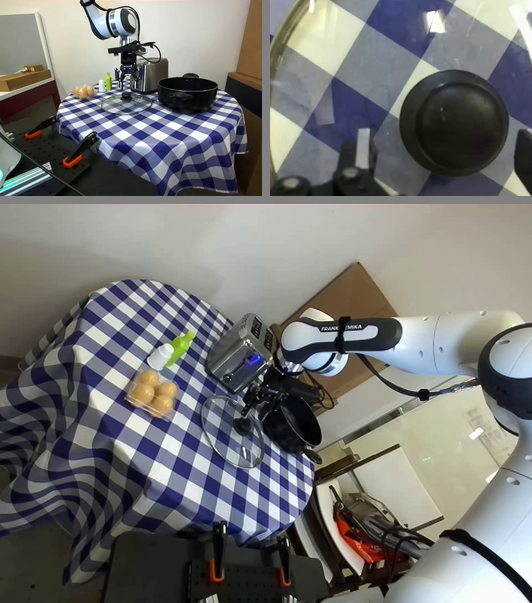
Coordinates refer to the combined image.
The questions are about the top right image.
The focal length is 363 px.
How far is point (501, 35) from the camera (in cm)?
23.3
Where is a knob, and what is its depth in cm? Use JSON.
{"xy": [454, 123], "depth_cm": 18.2}
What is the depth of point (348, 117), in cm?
24.1
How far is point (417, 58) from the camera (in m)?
0.238
